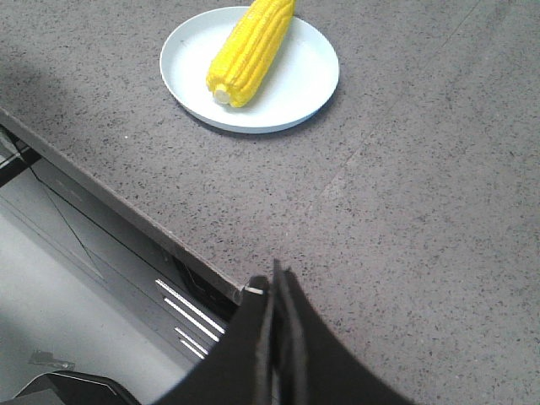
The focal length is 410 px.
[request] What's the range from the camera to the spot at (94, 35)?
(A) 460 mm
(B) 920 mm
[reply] A
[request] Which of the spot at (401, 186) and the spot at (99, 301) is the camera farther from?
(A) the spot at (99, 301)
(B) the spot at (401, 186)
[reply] A
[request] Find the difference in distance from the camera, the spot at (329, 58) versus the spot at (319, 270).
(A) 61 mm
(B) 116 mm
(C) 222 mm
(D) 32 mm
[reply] B
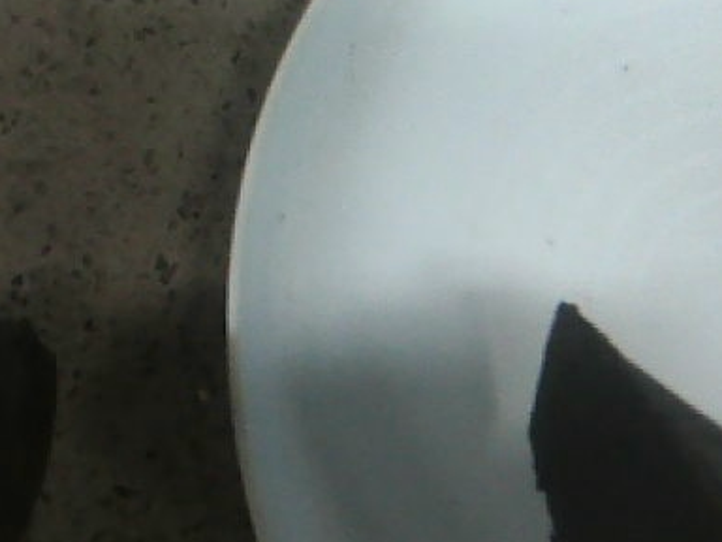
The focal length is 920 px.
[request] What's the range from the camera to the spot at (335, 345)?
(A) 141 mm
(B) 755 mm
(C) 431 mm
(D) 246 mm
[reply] A
